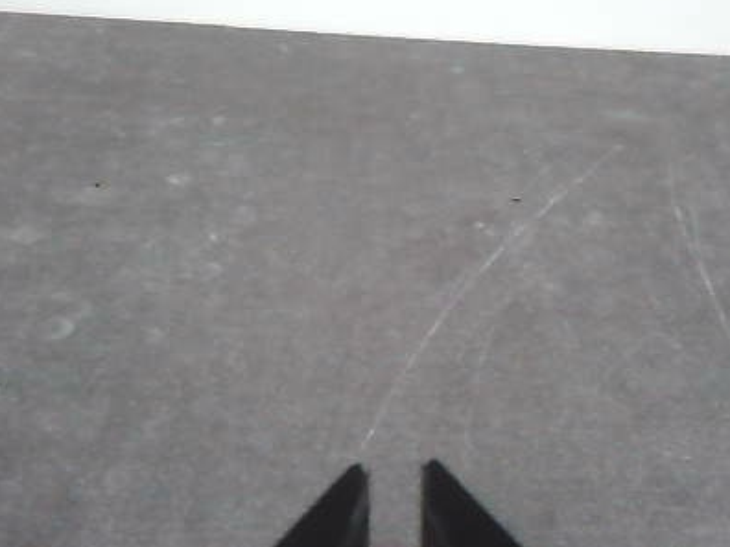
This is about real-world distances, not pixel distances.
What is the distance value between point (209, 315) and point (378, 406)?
87mm

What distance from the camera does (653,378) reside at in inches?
13.28

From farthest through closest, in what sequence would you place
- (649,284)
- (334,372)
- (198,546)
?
(649,284)
(334,372)
(198,546)

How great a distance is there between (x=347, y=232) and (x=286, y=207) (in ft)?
0.129

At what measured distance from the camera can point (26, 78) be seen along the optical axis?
556 millimetres

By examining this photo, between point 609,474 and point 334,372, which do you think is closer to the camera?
point 609,474

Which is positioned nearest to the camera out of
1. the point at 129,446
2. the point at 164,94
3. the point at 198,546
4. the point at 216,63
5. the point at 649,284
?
the point at 198,546

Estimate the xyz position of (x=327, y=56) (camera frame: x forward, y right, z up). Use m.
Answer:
(0.641, -0.029, 0.166)

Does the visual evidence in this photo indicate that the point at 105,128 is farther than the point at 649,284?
Yes

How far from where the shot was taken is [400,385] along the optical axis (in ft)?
1.058

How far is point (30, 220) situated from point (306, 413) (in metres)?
0.187

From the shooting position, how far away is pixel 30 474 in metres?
0.272

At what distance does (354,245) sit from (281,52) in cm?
28.6

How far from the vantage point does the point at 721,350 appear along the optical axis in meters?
0.357

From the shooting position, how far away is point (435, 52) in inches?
26.40

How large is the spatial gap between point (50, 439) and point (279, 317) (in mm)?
105

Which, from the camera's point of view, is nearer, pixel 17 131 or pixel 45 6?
pixel 17 131

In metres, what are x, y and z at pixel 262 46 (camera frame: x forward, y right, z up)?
(0.649, -0.079, 0.175)

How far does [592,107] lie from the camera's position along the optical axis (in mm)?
593

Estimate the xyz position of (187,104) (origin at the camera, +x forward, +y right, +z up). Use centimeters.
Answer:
(54.0, -11.4, 10.9)

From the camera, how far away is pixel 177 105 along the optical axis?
536 millimetres

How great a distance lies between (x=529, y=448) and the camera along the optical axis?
0.299 m

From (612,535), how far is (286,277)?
0.182 metres
